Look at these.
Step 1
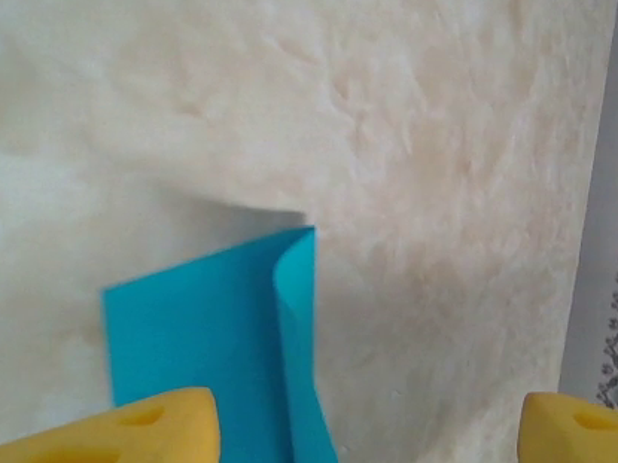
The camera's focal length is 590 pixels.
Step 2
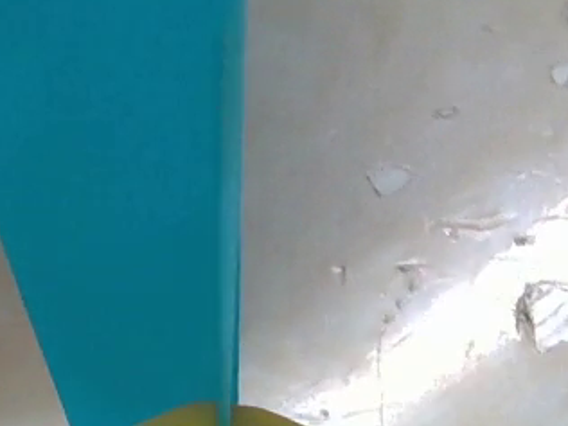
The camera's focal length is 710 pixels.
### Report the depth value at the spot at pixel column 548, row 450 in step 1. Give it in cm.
It's 8.1 cm away.

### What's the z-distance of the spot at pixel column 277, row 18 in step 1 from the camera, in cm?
Roughly 22.1 cm from the viewpoint.

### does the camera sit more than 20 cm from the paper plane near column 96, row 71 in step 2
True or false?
false

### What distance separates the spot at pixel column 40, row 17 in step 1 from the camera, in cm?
That's 15.5 cm.

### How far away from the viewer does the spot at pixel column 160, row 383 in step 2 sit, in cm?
It's about 13.8 cm away.

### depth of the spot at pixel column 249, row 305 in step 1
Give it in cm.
Around 23.5 cm.

